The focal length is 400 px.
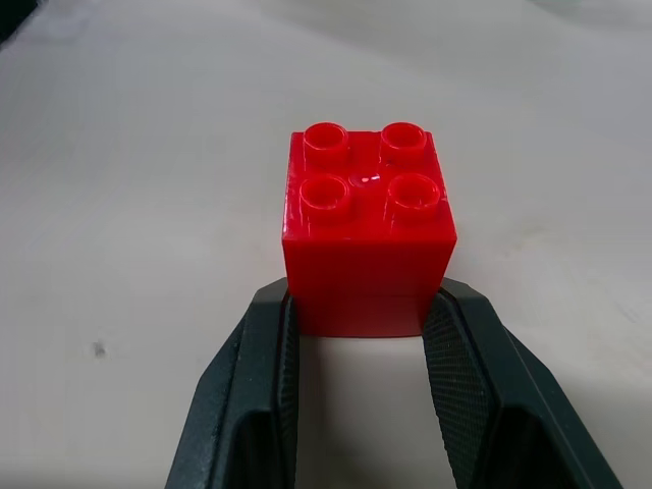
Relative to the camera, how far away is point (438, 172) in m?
0.082

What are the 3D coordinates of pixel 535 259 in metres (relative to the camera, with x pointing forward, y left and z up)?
(0.114, -0.061, -0.004)

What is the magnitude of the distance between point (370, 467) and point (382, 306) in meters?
0.033

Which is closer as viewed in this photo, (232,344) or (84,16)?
(232,344)

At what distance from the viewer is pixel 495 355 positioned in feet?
0.213

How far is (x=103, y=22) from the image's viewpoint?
7.75 inches

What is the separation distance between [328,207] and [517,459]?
0.165 feet

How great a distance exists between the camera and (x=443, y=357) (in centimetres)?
7.8

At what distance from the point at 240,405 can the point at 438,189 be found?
53mm

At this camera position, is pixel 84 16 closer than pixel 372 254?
No

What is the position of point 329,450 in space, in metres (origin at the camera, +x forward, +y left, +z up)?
(0.085, -0.002, -0.044)

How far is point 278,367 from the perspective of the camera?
6.5 centimetres

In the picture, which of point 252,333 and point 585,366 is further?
point 585,366

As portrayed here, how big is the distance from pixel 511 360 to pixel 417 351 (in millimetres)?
34

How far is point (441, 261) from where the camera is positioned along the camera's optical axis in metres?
0.075

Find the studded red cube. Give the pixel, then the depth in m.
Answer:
(369, 239), 0.072 m

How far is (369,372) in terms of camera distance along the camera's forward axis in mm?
94

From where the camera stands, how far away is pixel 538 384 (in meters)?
0.062
